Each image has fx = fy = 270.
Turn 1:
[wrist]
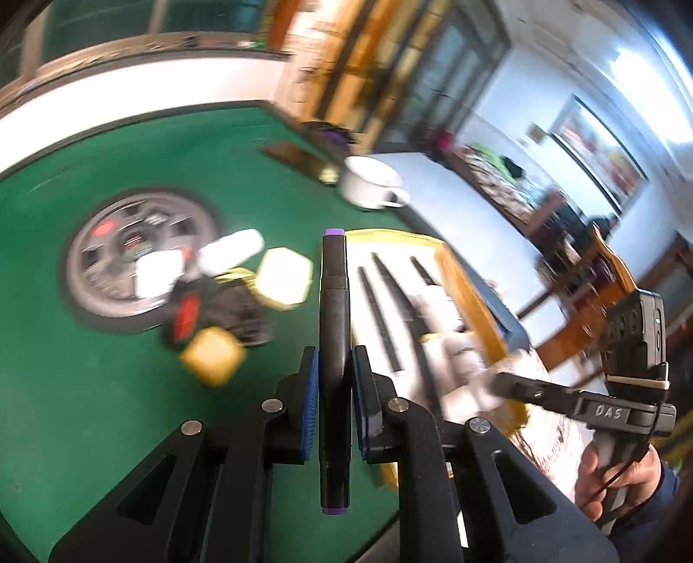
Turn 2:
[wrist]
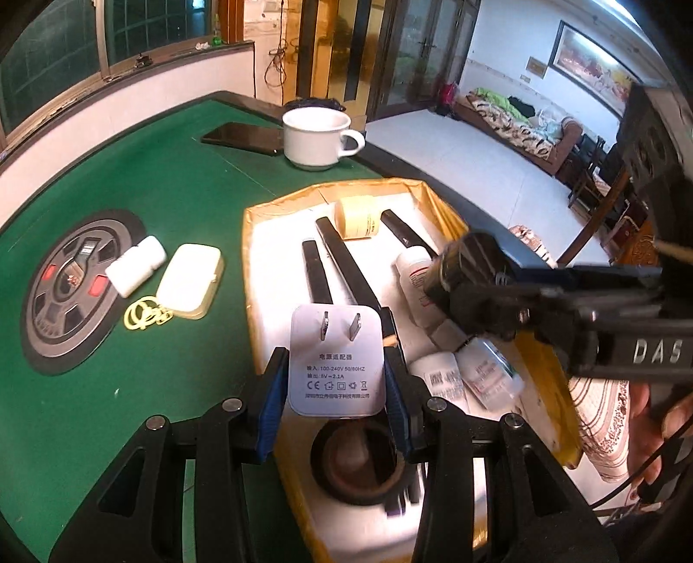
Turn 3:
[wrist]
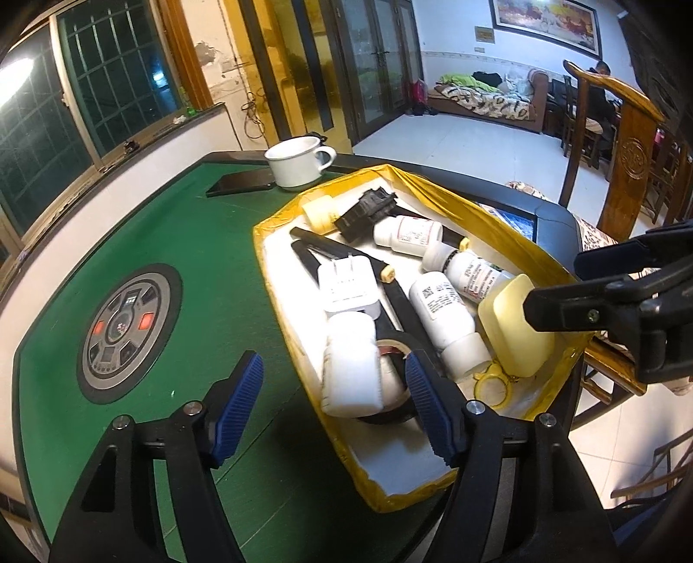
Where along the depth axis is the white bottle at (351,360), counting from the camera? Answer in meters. approx. 0.147 m
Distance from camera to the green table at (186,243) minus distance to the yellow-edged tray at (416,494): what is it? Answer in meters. approx. 0.286 m
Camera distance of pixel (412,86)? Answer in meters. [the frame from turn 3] approx. 3.121 m
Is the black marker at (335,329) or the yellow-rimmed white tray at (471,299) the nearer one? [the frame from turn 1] the black marker
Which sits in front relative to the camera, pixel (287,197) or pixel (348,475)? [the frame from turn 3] pixel (348,475)
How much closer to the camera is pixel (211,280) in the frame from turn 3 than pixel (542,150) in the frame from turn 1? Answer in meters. 2.586 m
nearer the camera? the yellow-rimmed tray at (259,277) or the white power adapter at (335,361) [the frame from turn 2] the white power adapter
